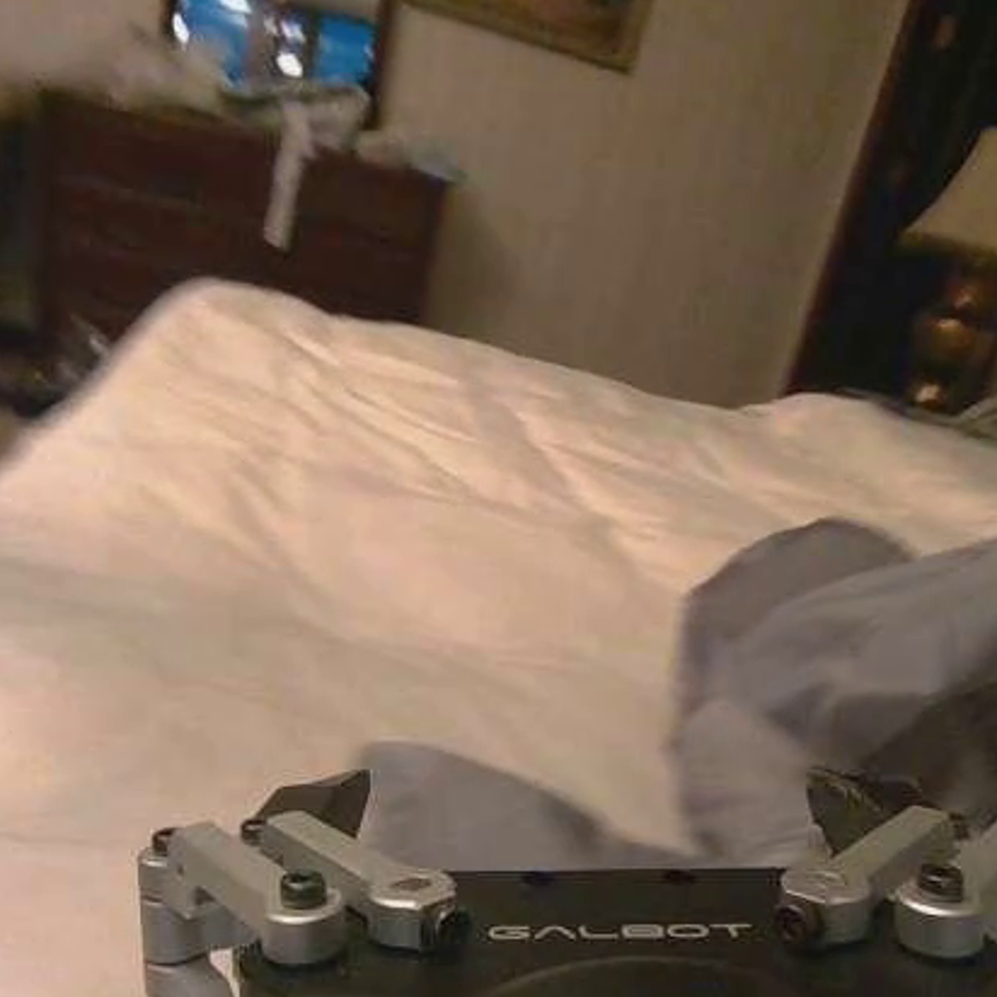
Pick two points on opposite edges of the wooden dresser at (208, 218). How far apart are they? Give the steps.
Real size ≈ 117.2 cm
Endpoints: (42, 216), (437, 223)
Size in pixels = √((437 − 42)² + (223 − 216)²) = 395 px
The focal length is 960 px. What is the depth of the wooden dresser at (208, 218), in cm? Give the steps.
Distance from the camera = focal length × real size ÷ size in pixels = 960 × 117.2 ÷ 395 = 284.8 cm
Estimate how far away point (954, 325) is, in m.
2.584
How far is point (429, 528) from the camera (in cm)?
75.7
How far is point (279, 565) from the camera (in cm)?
66.6
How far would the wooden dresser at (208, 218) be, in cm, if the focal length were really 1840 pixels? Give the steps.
Distance from the camera = focal length × real size ÷ size in pixels = 1840 × 117.2 ÷ 395 = 545.9 cm
